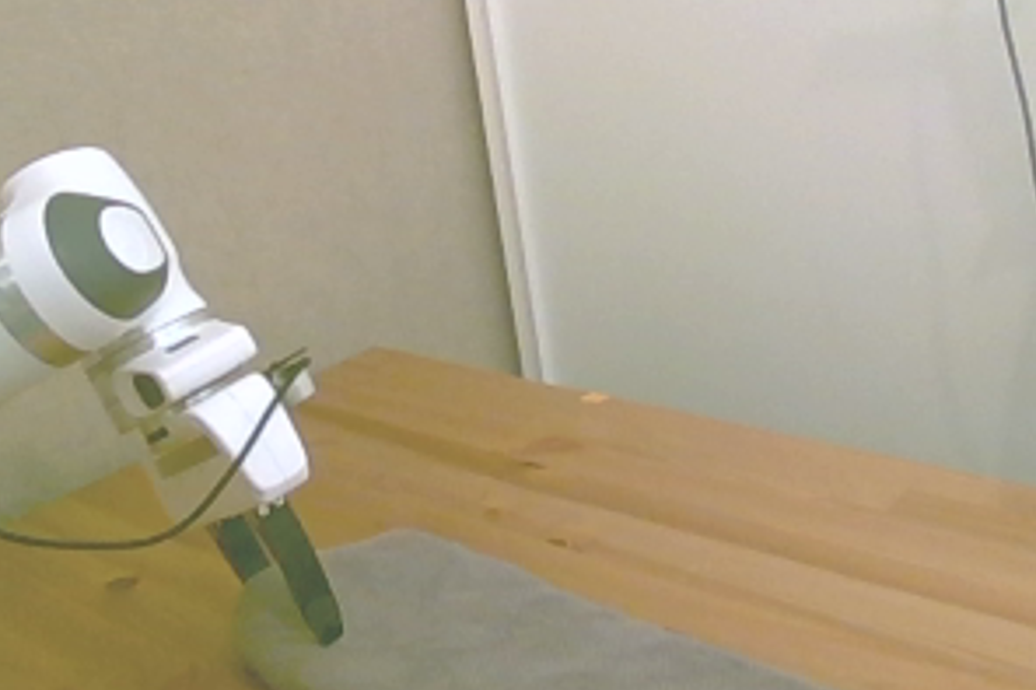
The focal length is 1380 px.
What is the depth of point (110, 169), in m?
0.881
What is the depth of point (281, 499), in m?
0.851
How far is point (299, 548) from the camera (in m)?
0.856
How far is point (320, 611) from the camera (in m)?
0.859
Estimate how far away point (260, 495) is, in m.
0.814
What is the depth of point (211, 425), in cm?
81.0
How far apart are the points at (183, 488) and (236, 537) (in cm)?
4.9
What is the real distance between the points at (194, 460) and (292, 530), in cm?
8.1
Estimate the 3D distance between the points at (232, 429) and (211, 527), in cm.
15.2
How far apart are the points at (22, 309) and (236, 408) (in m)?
0.133
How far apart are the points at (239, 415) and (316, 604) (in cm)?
13.6
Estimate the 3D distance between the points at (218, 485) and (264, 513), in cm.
3.8
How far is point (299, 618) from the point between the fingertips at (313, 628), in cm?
3.7
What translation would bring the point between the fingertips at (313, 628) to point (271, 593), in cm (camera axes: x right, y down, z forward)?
-3.4, -1.5, 2.9
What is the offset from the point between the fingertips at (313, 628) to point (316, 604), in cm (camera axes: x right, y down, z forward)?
1.0, -2.8, -4.0
